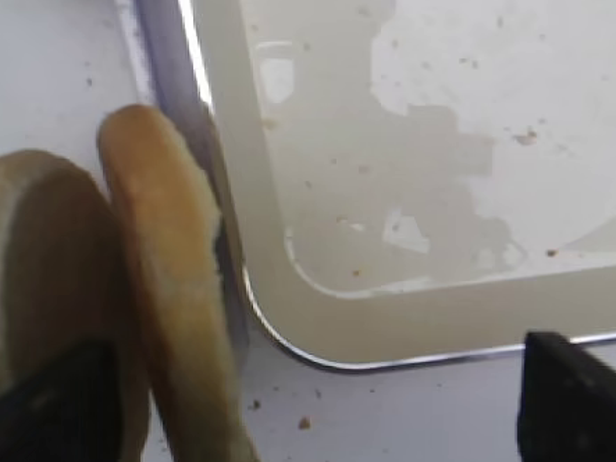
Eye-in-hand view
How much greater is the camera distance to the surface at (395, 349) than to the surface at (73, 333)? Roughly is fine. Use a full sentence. Relative to the camera, the surface at (395, 349) is deeper than the surface at (73, 333) by 2 inches.
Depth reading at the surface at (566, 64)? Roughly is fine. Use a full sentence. The camera is separated from the surface at (566, 64) by 7 inches.
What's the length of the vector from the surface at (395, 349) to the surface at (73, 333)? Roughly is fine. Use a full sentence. The actual distance between the surface at (395, 349) and the surface at (73, 333) is close to 3 inches.
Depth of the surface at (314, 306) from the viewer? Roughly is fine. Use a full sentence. The surface at (314, 306) lies at roughly 7 inches from the camera.
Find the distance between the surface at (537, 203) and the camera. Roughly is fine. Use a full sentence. The depth of the surface at (537, 203) is 7 inches.
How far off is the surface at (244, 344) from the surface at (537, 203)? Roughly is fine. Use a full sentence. The vector from the surface at (537, 203) to the surface at (244, 344) has a length of 4 inches.
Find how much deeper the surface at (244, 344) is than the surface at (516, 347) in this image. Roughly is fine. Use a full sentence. From the camera, the surface at (244, 344) is more distant than the surface at (516, 347) by 1 inch.
